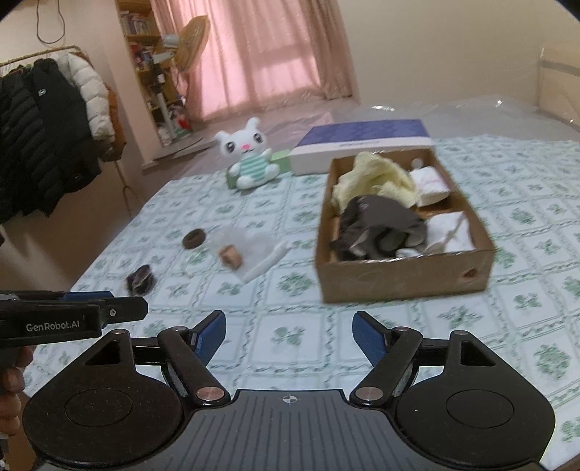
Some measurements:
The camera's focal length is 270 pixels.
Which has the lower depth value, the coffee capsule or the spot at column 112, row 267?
not in this picture

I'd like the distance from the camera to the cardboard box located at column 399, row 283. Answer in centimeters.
28.8cm

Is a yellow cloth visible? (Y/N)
Y

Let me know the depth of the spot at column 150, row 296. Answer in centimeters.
42.3cm

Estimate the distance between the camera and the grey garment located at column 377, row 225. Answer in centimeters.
33.2cm

